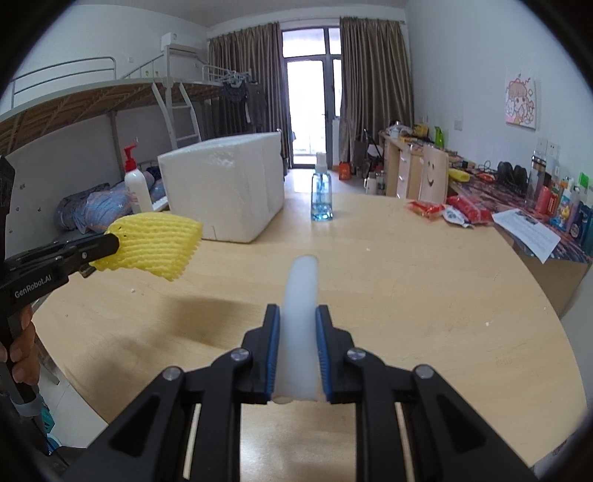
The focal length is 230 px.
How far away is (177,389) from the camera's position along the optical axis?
0.177 feet

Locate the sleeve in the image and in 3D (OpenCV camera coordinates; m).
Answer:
(155, 244), at (-0.118, -0.007, 0.164)

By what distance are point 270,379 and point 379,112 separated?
146.60 inches

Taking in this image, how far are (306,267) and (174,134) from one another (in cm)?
189.5

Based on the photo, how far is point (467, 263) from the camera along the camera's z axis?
290 millimetres

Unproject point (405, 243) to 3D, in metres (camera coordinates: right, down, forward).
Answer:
(0.180, -0.015, 0.347)

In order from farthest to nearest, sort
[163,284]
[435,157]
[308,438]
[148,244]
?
[435,157] > [163,284] > [148,244] > [308,438]

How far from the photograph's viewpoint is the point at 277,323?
102mm

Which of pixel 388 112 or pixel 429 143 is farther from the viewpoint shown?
pixel 388 112

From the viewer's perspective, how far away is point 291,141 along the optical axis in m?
3.499

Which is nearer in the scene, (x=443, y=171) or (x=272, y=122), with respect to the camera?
(x=443, y=171)

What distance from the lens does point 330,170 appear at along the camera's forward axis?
3594 millimetres

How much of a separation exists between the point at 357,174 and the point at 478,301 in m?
3.355

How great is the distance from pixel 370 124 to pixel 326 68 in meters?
1.206

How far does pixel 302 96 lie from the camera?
122.01 inches

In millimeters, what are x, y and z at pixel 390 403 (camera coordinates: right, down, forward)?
(27, 43, 50)

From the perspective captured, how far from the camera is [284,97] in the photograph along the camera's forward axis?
120.12 inches

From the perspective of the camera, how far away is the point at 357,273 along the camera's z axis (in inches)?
11.43
